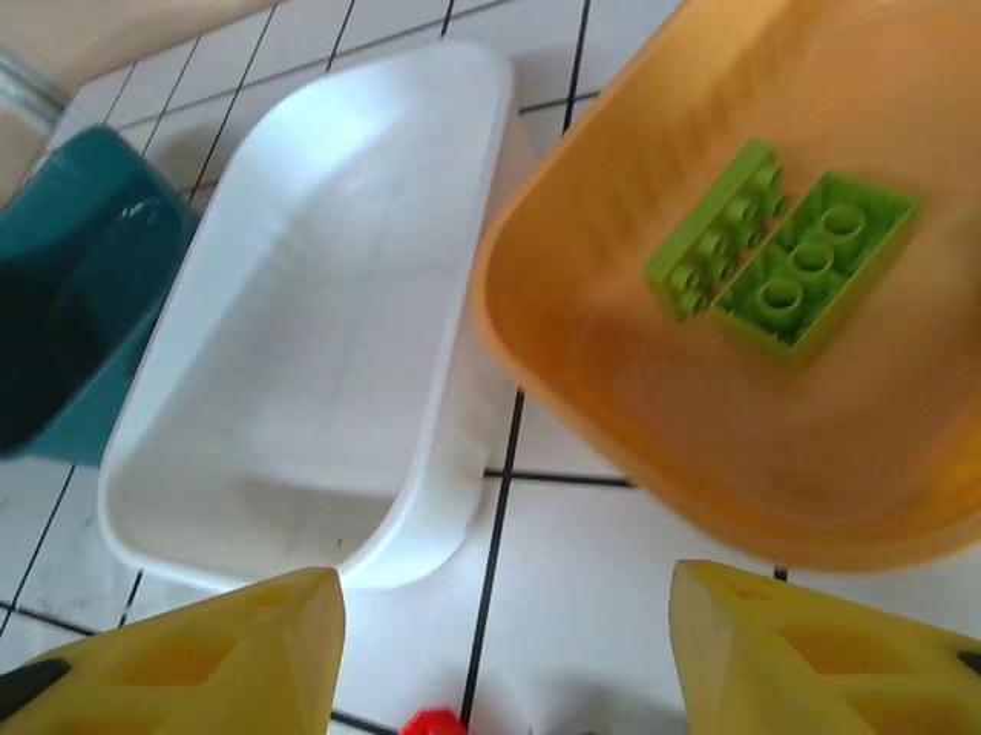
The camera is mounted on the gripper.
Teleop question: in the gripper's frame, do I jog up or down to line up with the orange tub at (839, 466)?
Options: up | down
down
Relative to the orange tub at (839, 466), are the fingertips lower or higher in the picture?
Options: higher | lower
lower
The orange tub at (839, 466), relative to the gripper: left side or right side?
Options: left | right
right
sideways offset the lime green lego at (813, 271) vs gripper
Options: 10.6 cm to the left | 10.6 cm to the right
10.6 cm to the right
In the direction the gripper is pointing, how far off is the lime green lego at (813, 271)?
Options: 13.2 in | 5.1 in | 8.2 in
5.1 in
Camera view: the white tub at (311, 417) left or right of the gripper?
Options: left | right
left
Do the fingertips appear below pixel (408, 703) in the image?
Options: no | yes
no
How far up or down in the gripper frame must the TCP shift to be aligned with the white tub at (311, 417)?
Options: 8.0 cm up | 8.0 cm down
8.0 cm down
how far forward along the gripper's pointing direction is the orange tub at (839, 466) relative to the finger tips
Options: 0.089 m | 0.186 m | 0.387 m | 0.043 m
0.089 m
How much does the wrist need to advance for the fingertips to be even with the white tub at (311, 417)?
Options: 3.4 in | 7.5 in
7.5 in
